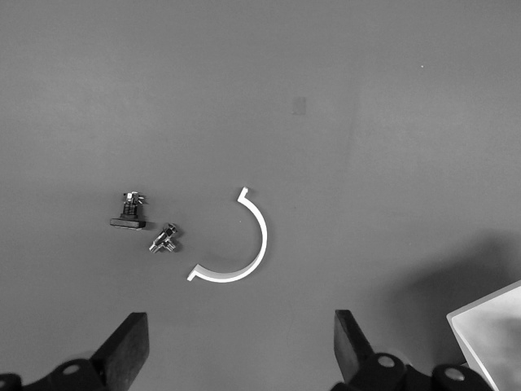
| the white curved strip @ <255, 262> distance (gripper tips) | 39.7 cm |
